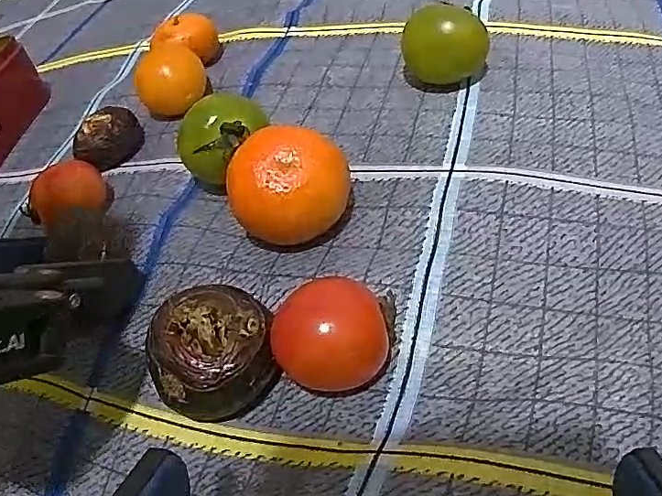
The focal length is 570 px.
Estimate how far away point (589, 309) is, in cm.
16.3
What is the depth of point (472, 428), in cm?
14.7
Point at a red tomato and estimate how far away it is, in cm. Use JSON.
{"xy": [331, 334], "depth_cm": 14.2}
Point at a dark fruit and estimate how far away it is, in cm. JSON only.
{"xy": [209, 355], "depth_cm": 14.6}
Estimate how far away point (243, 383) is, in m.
0.15
